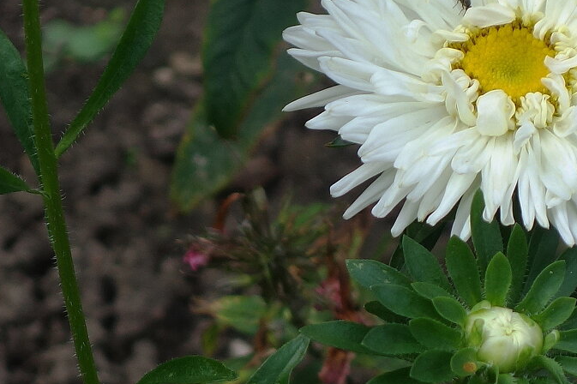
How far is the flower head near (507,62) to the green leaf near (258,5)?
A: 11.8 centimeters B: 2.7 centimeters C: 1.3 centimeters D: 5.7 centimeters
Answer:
A: 11.8 centimeters
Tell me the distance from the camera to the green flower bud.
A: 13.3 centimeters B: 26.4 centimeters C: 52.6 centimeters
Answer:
B: 26.4 centimeters
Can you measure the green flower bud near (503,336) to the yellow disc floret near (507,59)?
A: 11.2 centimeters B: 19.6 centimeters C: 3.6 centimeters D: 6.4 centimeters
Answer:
D: 6.4 centimeters
